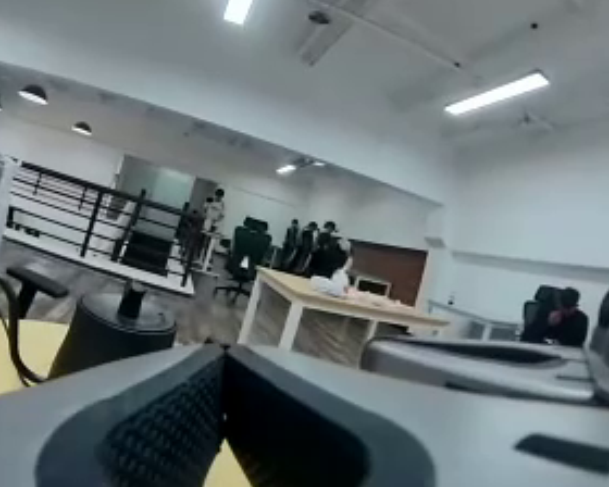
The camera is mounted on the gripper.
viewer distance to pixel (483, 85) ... 3.70 m
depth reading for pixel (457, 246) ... 4.89 m
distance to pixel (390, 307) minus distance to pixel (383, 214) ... -3.78 m
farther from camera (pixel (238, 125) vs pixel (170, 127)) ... Pixel (170, 127)
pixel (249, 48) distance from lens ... 3.70 m
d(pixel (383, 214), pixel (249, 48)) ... 3.65 m
